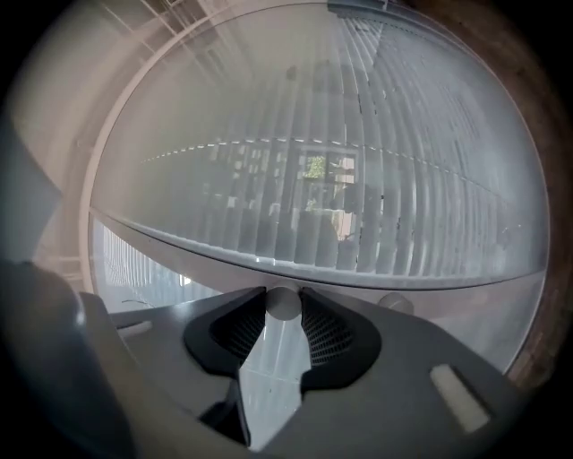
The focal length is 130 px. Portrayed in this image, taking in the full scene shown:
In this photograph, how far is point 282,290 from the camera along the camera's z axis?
0.095 metres

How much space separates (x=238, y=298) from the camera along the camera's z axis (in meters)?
0.073

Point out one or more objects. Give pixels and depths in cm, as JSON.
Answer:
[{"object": "round knob", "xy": [285, 302], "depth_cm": 9.5}]

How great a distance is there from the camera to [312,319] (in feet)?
0.269

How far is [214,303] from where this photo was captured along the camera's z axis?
6.1 centimetres

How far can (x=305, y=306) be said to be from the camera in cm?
9.0

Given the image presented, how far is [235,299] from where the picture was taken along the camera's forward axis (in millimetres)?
70
